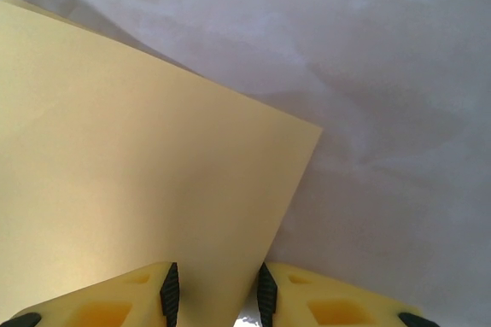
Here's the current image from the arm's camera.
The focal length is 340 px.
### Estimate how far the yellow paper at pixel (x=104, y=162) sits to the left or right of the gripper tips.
0.032 m left.

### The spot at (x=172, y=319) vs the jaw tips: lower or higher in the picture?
Lower.

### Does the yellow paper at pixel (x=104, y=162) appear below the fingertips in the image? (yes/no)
No.

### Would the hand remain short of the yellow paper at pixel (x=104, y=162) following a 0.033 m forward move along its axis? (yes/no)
No.

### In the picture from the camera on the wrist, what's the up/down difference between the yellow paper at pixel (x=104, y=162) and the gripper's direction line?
0.029 m up.

